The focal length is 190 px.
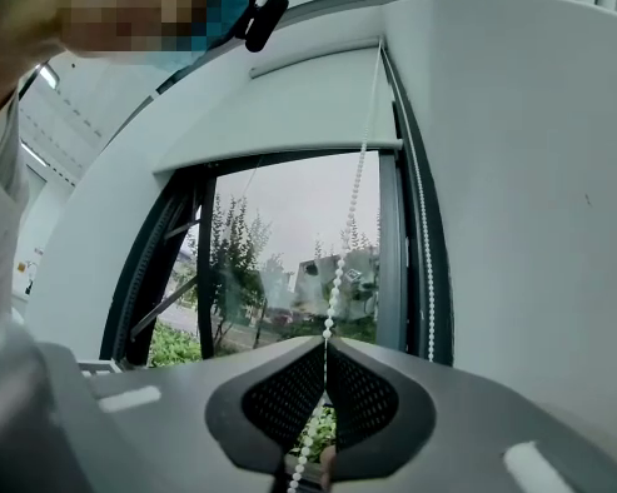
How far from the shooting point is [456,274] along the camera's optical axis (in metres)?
0.16

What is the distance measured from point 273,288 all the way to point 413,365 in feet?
1.74

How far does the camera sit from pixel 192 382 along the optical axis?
52mm

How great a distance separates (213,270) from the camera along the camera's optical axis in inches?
25.40

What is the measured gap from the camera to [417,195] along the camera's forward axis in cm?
23.3

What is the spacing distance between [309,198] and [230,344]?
55.6 cm

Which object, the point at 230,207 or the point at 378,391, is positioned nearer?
the point at 378,391

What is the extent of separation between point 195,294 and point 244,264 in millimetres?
248

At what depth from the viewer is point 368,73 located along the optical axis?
0.51 m

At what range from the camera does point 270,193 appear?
1.935 feet

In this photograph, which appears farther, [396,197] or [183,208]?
[183,208]

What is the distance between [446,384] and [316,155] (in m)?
0.59

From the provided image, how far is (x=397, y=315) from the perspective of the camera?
21.1 centimetres

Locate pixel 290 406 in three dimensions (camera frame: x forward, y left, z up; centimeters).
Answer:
(7.0, 1.0, -7.1)

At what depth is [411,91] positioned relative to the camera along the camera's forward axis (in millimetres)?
323

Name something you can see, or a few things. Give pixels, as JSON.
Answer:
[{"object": "window", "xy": [292, 259]}]

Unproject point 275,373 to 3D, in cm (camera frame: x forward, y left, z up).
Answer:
(6.5, 1.4, -4.9)

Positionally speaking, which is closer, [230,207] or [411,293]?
[411,293]
